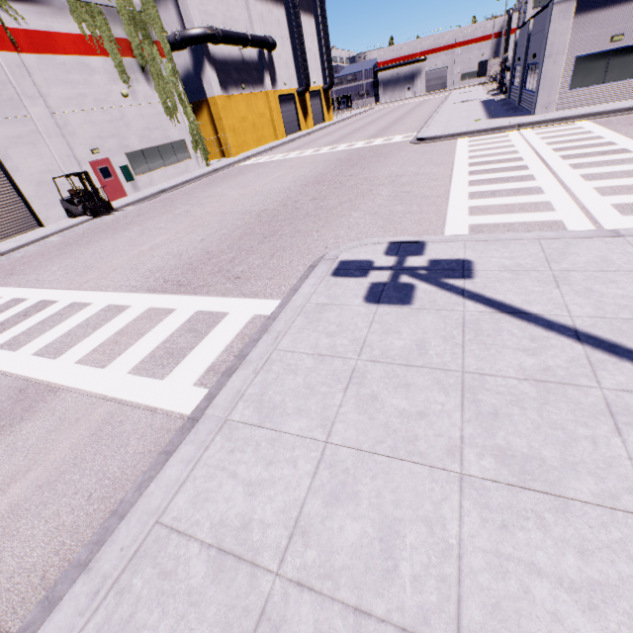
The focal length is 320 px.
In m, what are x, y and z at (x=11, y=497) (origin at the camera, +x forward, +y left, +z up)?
(3.69, 3.55, -2.10)

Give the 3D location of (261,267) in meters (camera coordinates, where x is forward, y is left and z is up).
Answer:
(7.88, 1.37, 1.22)

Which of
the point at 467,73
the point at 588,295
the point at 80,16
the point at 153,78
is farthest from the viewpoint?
the point at 467,73

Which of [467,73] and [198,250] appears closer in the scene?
[198,250]

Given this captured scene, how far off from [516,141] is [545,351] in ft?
50.1

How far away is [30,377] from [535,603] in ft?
24.7

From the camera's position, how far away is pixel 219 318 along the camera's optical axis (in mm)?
6172

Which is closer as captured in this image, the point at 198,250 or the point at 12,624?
the point at 12,624

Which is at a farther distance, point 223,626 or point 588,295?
point 588,295

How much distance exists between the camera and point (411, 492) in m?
2.69

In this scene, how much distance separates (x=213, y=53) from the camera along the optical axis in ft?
92.1

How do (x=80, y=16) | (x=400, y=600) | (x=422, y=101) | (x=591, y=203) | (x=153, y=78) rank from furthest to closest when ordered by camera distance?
(x=422, y=101) > (x=153, y=78) > (x=80, y=16) > (x=591, y=203) > (x=400, y=600)

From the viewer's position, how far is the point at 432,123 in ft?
79.7

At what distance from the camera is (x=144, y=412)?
443 centimetres

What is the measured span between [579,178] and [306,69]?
42712mm

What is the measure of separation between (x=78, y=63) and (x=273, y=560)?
26218 mm

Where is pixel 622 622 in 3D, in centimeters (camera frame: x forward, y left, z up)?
(188, -182, -182)

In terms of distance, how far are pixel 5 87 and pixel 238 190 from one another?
11.8 metres

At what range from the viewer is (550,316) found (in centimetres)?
414

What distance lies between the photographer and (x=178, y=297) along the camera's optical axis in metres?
7.33

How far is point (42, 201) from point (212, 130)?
1856cm

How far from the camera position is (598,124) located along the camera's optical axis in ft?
47.7

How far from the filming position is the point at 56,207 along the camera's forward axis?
17.5 m
